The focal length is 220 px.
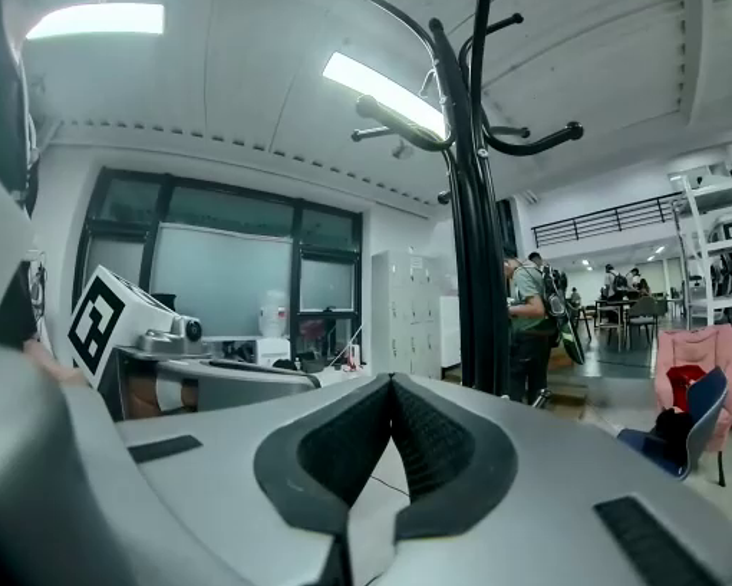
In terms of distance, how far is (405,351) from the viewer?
8.630ft

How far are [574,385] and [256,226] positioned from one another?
4.218 m

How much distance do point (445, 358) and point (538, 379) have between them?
151.0 cm

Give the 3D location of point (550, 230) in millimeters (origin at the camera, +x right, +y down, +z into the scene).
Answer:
(6040, -1944, 5451)

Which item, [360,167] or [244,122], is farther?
[360,167]

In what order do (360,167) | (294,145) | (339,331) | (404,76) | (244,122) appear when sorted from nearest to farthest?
(404,76)
(244,122)
(294,145)
(360,167)
(339,331)

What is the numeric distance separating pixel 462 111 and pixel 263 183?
2.791 m

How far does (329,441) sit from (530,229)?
8.416m

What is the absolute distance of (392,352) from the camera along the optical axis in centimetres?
253.3

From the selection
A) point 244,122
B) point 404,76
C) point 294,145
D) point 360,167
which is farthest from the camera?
point 360,167

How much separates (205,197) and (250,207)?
572 millimetres

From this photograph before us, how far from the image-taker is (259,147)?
2.013 m

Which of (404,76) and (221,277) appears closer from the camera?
(404,76)

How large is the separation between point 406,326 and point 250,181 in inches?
102.69

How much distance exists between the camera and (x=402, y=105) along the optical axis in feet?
3.751

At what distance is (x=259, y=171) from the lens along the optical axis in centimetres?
213.8

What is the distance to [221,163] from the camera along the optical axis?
1.946 meters

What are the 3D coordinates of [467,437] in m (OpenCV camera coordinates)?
(0.034, 0.053, 0.066)

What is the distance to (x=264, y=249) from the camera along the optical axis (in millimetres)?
2596

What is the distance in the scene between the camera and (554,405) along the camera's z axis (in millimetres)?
1614

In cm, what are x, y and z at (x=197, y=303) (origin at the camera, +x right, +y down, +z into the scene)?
(-190.3, 15.9, 217.9)

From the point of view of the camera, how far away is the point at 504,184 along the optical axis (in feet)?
7.536

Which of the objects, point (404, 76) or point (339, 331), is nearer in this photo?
point (404, 76)
